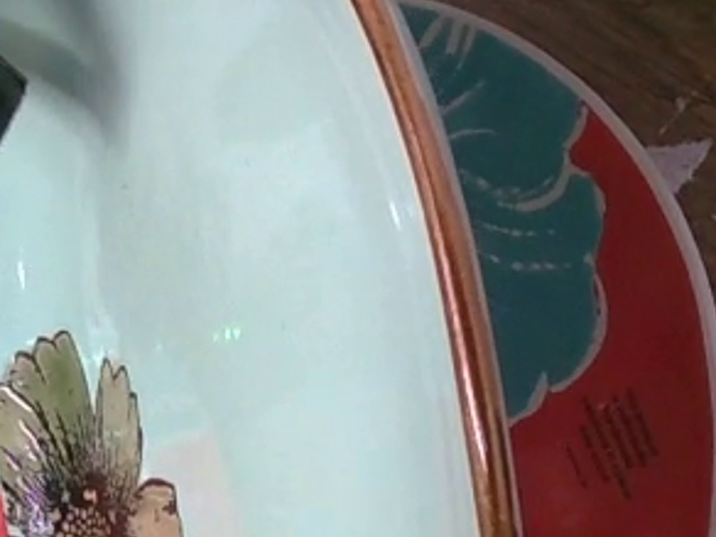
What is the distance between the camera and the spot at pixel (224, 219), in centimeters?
Depth: 12.5 centimeters.
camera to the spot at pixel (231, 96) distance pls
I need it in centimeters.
11.9 centimeters.
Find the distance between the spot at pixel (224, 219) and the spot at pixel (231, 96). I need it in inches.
It's about 0.6 inches.
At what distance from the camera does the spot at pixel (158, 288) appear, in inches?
Maybe 5.6 inches.
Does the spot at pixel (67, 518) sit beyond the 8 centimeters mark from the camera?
yes
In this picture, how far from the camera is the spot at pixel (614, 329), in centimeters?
About 17.7 centimeters.
